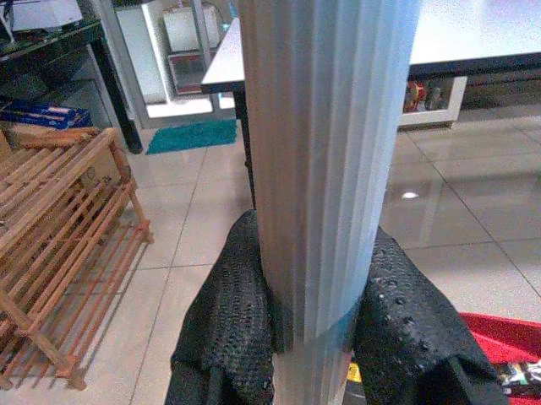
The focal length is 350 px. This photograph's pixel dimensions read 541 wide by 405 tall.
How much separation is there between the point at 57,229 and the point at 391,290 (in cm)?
116.0

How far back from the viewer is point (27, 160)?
961 millimetres

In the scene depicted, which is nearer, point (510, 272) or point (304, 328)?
point (304, 328)

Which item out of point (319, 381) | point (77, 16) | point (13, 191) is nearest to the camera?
point (319, 381)

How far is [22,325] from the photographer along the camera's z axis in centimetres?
70.5

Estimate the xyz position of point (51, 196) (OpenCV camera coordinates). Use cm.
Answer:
(-50.9, -1.4, 78.6)

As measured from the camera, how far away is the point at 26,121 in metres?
1.140

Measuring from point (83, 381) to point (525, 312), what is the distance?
1171mm

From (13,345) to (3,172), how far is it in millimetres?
452

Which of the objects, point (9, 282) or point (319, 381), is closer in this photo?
point (319, 381)

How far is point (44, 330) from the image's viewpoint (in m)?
0.981

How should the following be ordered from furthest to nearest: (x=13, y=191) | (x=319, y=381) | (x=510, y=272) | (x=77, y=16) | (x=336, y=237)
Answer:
(x=77, y=16) > (x=510, y=272) > (x=13, y=191) > (x=319, y=381) > (x=336, y=237)

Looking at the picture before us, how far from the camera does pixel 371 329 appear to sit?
0.062m

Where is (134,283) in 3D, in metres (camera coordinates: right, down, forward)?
(-0.456, 0.269, 1.128)

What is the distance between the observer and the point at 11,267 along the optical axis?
846 millimetres

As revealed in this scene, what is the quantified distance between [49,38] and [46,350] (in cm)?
107.4

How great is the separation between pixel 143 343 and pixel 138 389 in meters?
0.124

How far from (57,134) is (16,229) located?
16.30 inches

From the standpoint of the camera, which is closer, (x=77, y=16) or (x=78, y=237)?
(x=78, y=237)

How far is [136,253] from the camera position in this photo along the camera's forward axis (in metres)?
1.198

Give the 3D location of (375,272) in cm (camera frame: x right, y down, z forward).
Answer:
(2.0, 1.3, 6.6)

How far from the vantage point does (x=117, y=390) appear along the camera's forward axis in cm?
85.9

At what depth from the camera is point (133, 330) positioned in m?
0.990
